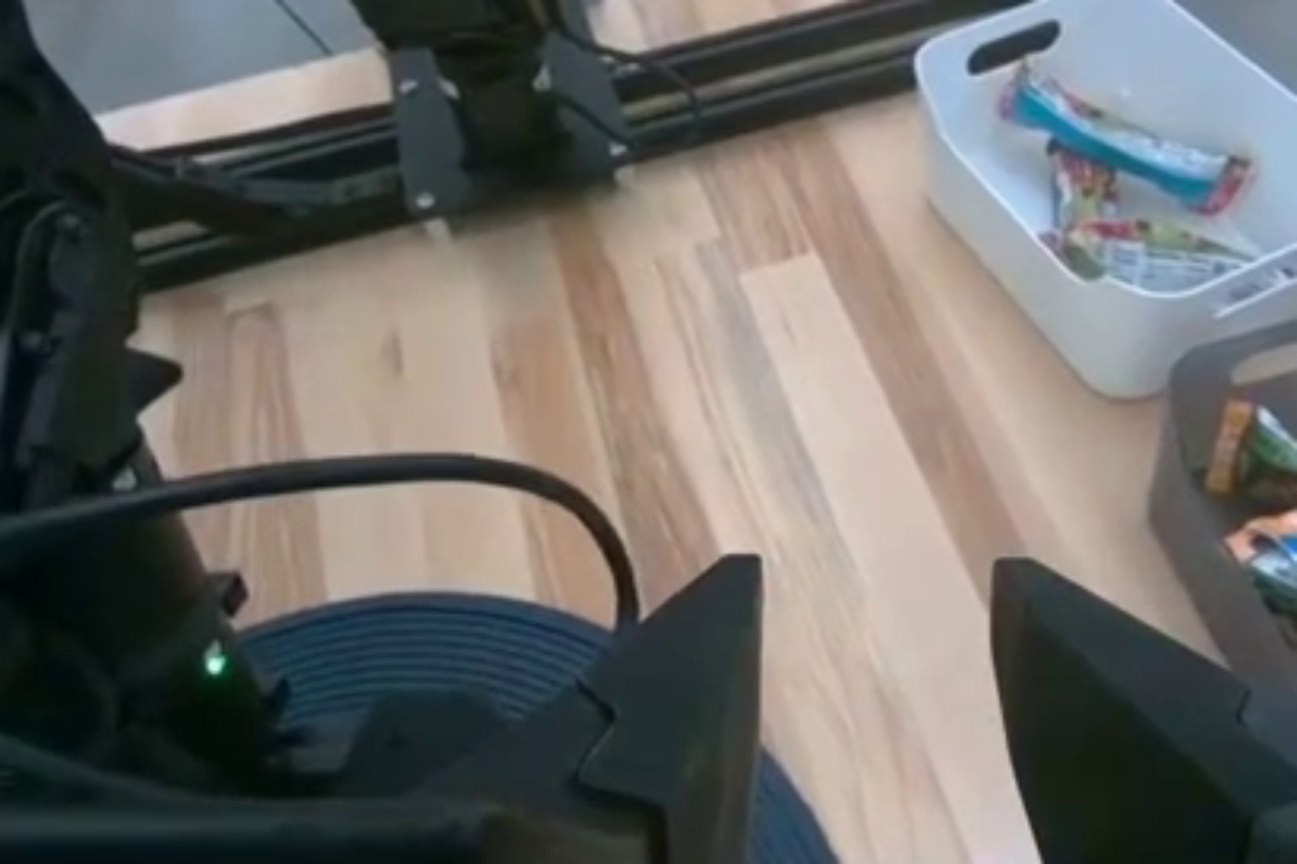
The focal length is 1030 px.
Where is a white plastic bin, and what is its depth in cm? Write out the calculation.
Location: (1140, 58)
Edge pixels: (999, 277), (1249, 63)
Size in the image = sqrt((1249 - 999)**2 + (277 - 63)**2) = 329 px
Actual size ~ 15.6 cm
Depth = focal length * actual size / size in the image = 1030 * 15.6 / 329 = 48.8 cm
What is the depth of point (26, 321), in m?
0.216
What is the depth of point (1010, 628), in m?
0.098
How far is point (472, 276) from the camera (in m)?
0.551
